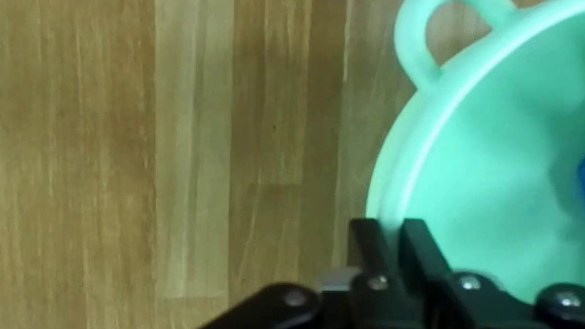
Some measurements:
Q1. How far is pixel column 68, row 16 from where the picture was taken? Roughly is fine.
A1. 8 in.

Q2. How far does pixel column 123, row 314 sit from pixel column 100, row 13? Roughly is fine.
A2. About 4 in.

Q3. is pixel column 130, row 36 closer than 3.7 in to the camera
Reply YES or NO.
A3. NO

Q4. the depth at pixel column 100, row 13? Roughly is fine.
A4. I'd estimate 8 in.

Q5. For this image, determine the depth of pixel column 148, row 66. Roughly is fine.
A5. Its depth is about 8 in.

Q6. i need the depth for pixel column 123, row 314
Roughly is fine.
A6. The camera is 9 in from pixel column 123, row 314.

Q7. camera to pixel column 191, row 174 distance pls
Roughly is fine.
A7. Somewhere near 9 in.

